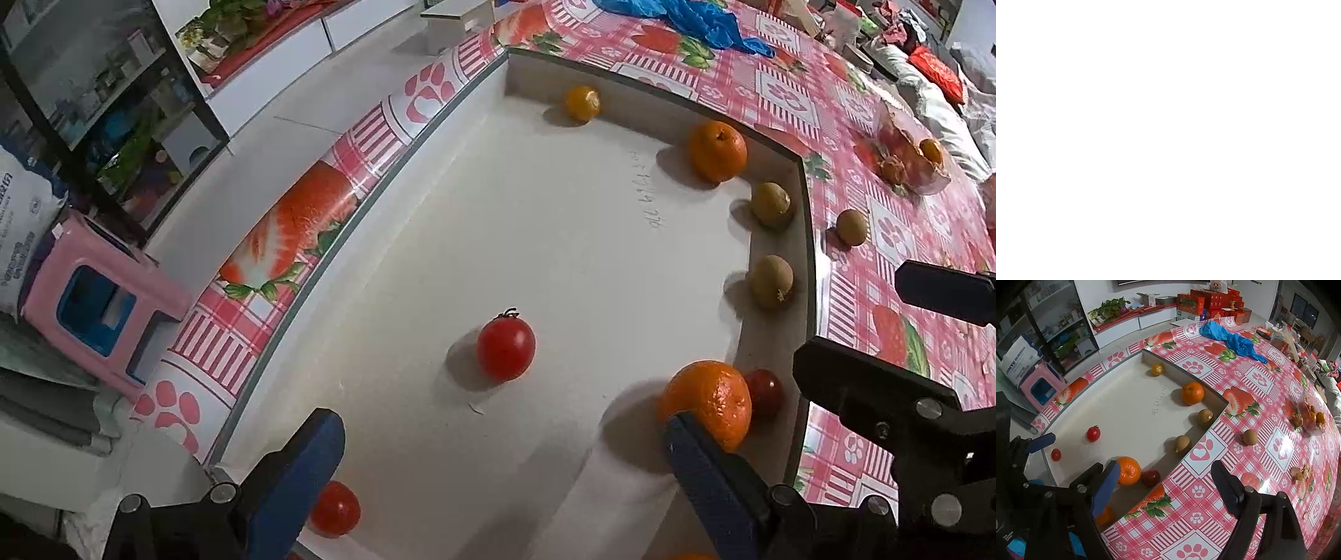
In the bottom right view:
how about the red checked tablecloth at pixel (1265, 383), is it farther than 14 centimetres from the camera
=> Yes.
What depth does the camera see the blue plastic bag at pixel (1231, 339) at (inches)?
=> About 12.0 inches.
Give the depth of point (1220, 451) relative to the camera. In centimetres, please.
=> About 19.1 centimetres.
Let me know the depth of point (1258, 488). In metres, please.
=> About 0.159 metres.
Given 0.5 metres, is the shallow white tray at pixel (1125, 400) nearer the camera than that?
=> Yes.
